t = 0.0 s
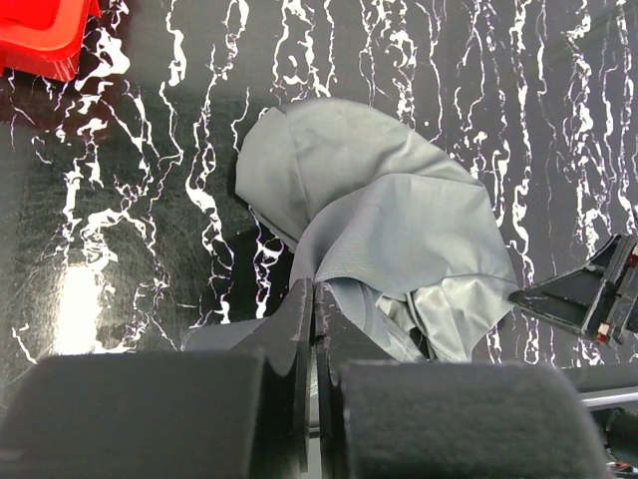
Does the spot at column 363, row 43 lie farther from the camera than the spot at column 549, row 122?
No
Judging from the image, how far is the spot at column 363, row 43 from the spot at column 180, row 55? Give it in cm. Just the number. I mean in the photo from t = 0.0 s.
19.4
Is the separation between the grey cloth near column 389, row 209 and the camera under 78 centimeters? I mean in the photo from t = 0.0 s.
Yes
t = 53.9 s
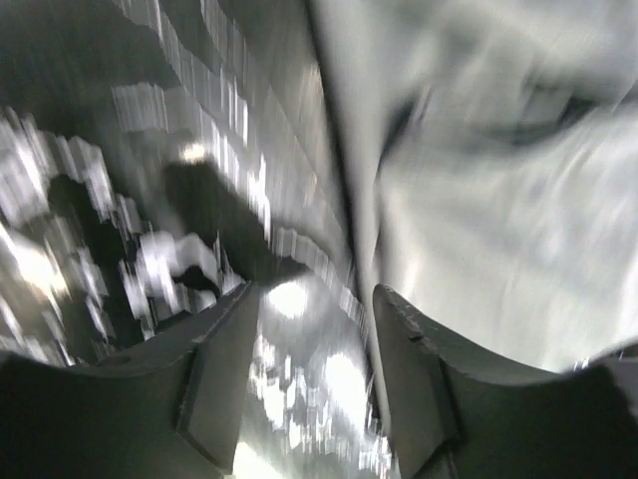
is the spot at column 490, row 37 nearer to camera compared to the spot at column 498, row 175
Yes
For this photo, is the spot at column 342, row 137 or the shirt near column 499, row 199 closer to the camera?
spot at column 342, row 137
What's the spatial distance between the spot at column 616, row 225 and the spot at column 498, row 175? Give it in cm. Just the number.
14.2
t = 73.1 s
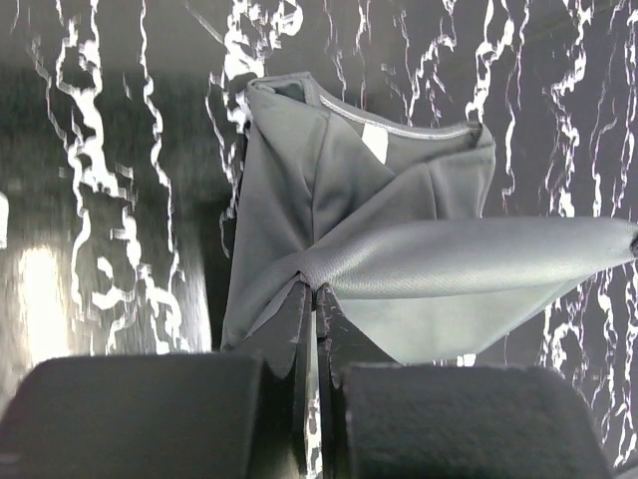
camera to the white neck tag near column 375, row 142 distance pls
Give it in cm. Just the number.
30.3
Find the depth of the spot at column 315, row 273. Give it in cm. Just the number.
14.5
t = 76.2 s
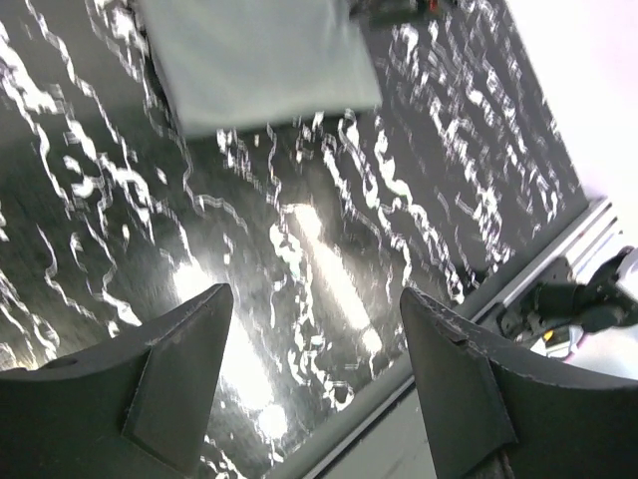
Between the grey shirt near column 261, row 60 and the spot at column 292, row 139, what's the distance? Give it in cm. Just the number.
8.4
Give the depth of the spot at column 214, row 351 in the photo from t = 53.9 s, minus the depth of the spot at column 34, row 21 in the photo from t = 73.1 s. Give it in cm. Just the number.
-13.8
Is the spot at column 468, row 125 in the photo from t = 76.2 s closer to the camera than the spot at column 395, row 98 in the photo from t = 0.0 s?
No
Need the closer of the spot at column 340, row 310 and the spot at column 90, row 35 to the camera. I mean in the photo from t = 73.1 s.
spot at column 340, row 310
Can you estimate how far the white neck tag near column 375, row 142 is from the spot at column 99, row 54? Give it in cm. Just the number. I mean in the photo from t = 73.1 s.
19.4
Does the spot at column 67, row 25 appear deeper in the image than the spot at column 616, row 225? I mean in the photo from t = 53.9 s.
No
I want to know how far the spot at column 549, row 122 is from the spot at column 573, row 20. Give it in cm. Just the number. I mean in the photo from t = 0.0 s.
17.4
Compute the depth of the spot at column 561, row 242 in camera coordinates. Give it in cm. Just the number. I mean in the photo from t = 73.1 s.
22.5
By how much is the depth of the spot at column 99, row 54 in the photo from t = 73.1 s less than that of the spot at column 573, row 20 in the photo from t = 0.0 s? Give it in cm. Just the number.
32.7
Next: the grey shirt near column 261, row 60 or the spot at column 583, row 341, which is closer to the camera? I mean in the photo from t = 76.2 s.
grey shirt near column 261, row 60
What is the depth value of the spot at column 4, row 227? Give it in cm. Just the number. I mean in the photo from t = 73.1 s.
22.6
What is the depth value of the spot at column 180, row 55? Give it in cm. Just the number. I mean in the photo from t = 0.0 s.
34.7
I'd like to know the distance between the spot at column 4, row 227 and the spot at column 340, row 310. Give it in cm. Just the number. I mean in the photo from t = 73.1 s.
22.4
